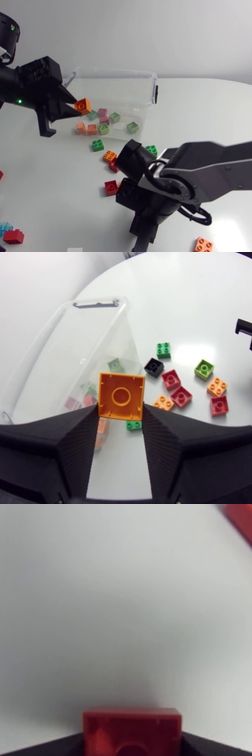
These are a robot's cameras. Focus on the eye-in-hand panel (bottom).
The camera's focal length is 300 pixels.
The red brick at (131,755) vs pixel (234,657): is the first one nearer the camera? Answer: yes
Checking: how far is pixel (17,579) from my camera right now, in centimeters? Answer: 13.5cm
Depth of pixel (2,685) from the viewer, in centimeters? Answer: 12.8cm
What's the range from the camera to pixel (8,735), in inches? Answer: 4.9in
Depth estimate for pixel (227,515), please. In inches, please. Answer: 5.3in
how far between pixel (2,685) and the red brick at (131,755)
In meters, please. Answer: 0.071m
